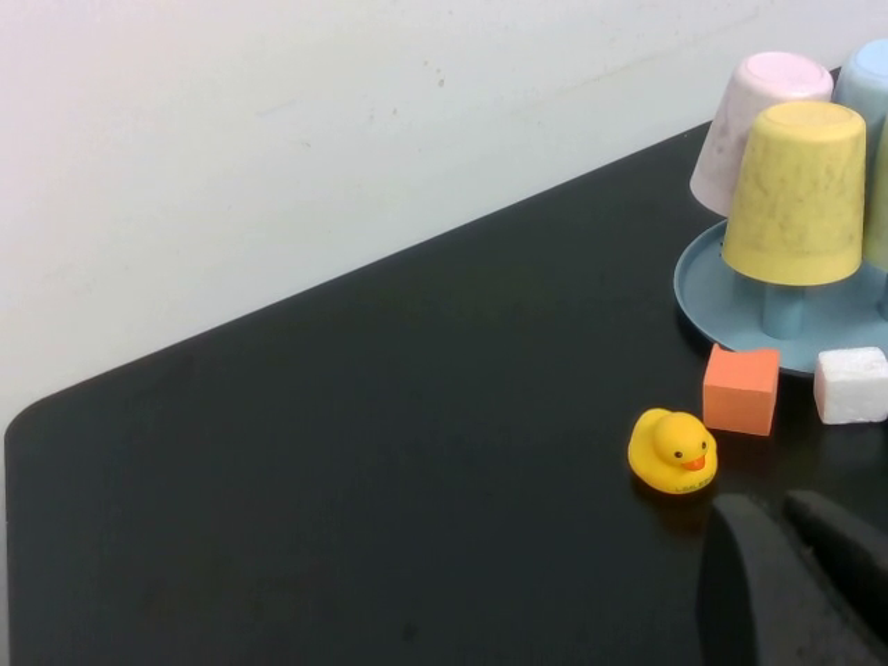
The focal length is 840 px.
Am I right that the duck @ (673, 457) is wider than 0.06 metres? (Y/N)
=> N
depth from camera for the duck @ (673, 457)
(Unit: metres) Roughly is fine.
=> 0.44
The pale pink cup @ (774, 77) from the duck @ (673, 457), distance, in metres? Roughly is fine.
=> 0.23
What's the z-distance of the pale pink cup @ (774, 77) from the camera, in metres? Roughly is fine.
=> 0.50
